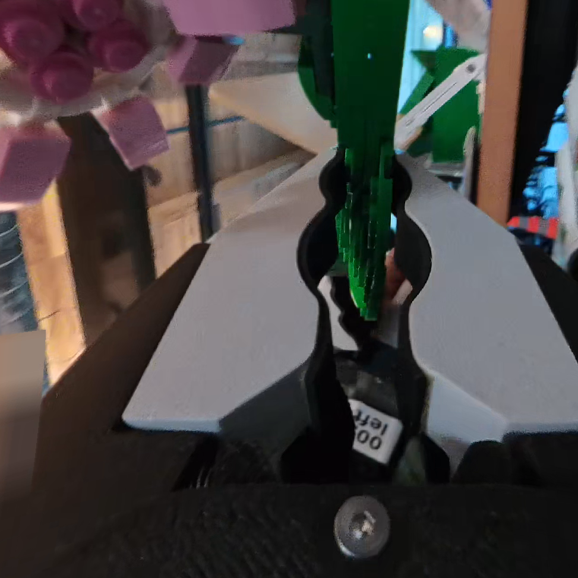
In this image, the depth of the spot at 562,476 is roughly 0.059 meters.
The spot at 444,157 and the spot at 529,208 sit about 0.286 meters from each other.
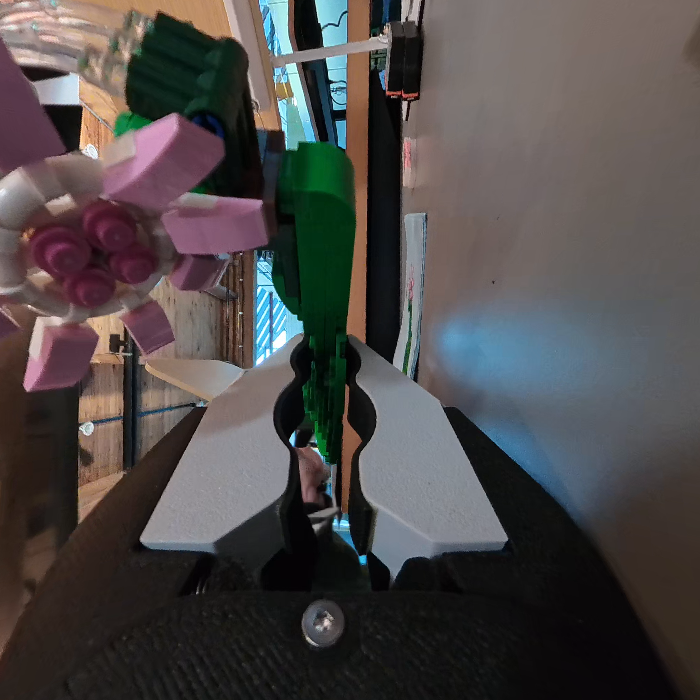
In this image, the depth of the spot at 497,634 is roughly 0.048 meters.
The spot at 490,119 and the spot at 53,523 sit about 2.947 meters from each other.
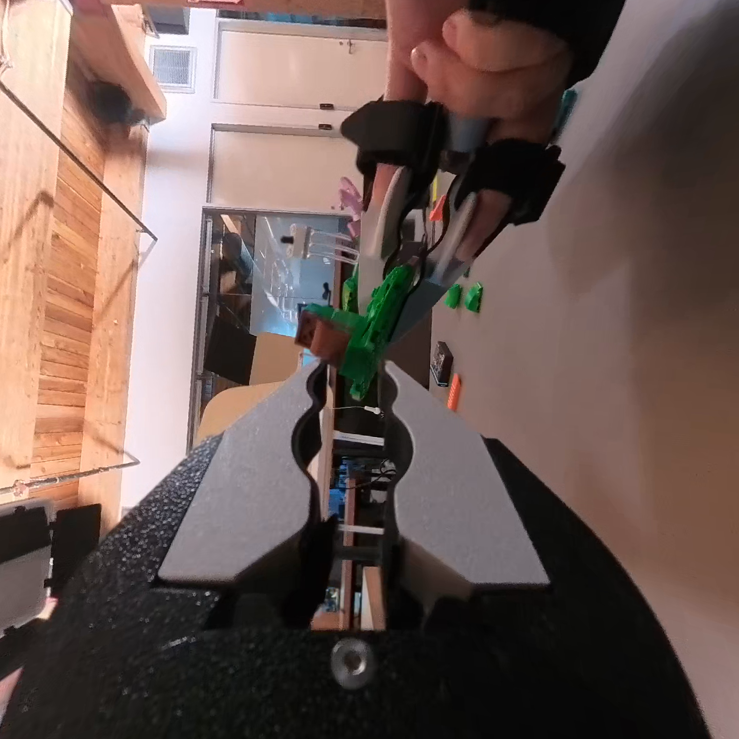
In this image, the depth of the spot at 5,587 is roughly 0.537 meters.
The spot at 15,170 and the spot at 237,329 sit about 2.505 meters from each other.
